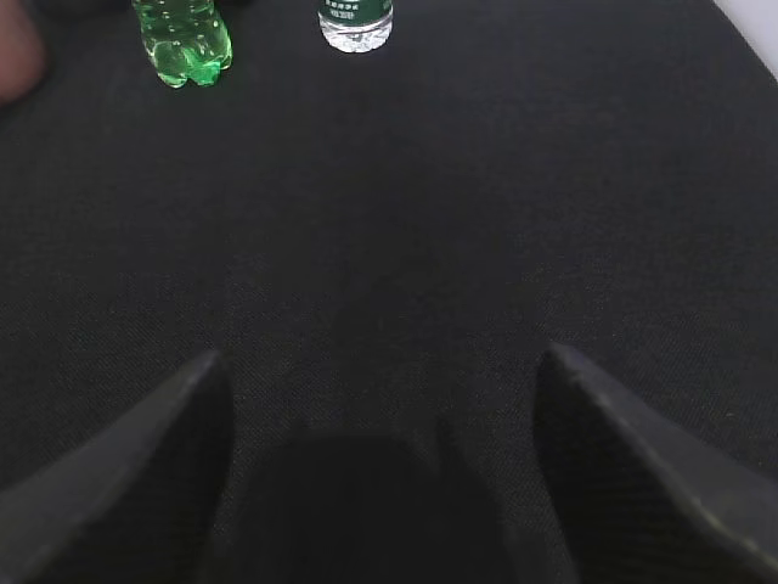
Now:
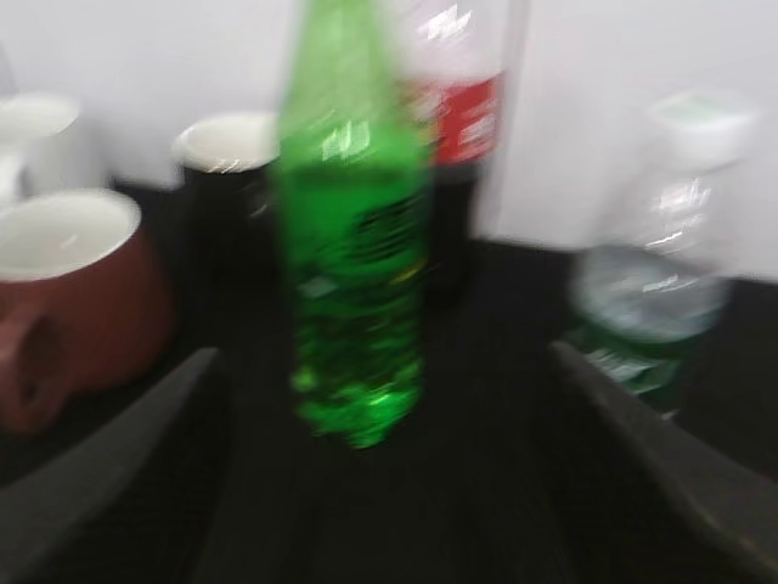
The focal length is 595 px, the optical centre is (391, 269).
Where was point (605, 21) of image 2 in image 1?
out of view
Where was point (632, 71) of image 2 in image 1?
out of view
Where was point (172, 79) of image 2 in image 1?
out of view
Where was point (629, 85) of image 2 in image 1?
out of view
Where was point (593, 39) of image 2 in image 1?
out of view
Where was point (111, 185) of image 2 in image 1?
out of view
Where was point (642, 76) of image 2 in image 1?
out of view
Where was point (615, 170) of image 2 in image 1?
out of view
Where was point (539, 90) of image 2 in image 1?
out of view
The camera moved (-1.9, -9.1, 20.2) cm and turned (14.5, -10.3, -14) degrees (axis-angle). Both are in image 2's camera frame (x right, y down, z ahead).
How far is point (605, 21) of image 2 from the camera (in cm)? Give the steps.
Same point in image 1: out of view, so can't triangulate
Estimated depth ≈ 42.0 cm
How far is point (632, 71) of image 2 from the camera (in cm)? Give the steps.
Same point in image 1: out of view, so can't triangulate
Estimated depth ≈ 43.6 cm
